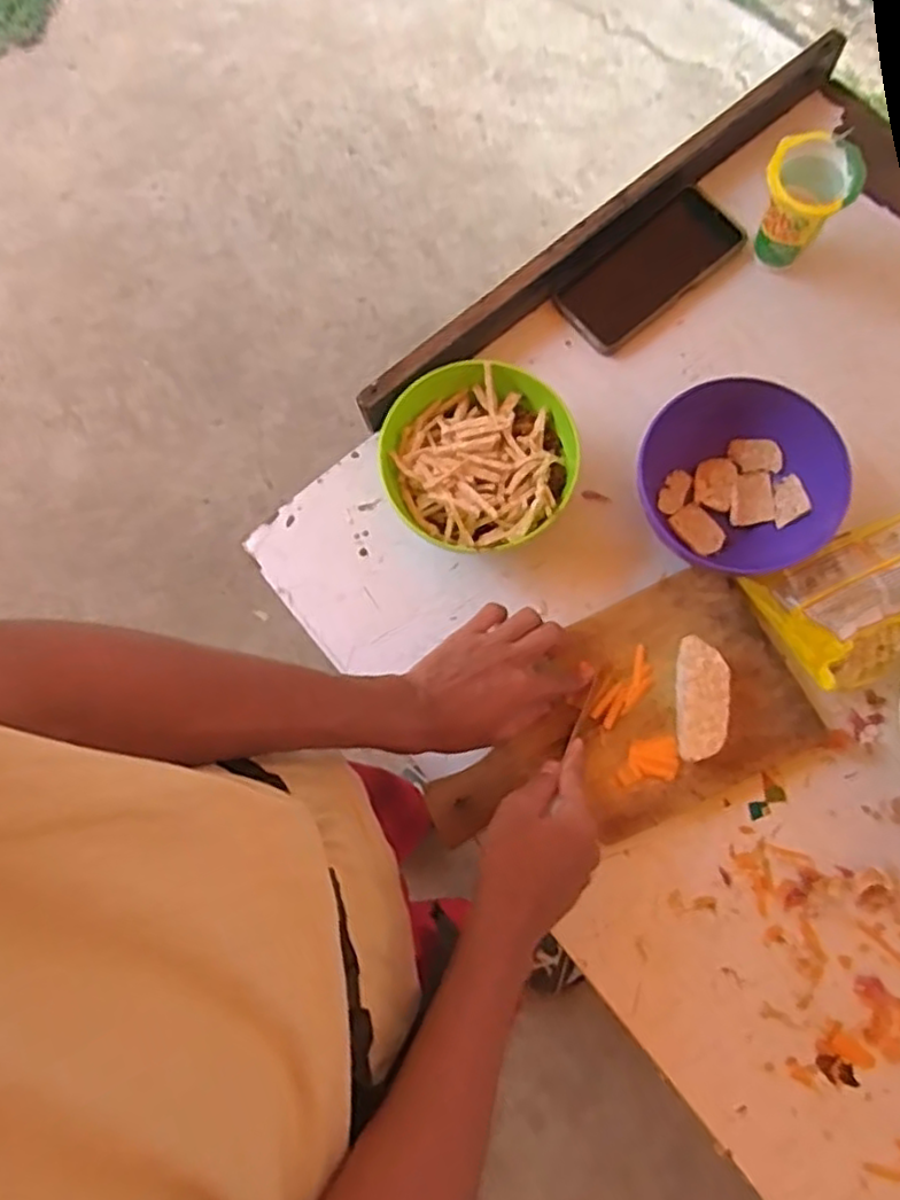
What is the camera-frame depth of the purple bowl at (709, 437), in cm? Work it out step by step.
Opposite edges: (636, 477), (852, 477)
True size parallel to the image plane ~ 16.7 cm
Size in the image = 852 - 636 = 216 px
Focal length ~ 770 px
Distance = focal length * true size / size in the image = 770 * 16.7 / 216 = 59.5 cm
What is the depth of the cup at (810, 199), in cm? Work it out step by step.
Opposite edges: (858, 147), (754, 253)
True size parallel to the image plane ~ 12.2 cm
Size in the image = sqrt((858 - 754)**2 + (253 - 147)**2) = 148 px
Distance = focal length * true size / size in the image = 770 * 12.2 / 148 = 63.5 cm
